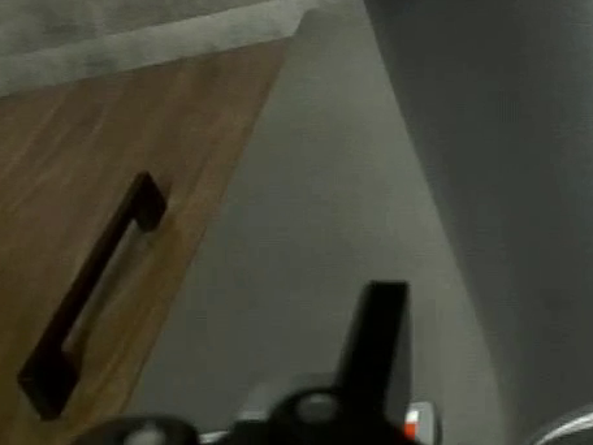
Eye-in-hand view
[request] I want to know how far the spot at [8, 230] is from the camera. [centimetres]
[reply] 82.3
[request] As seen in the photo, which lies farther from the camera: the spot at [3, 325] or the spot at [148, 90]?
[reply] spot at [148, 90]
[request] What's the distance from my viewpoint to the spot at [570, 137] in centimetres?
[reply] 62.3
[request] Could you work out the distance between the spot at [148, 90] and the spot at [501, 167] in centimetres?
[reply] 47.0
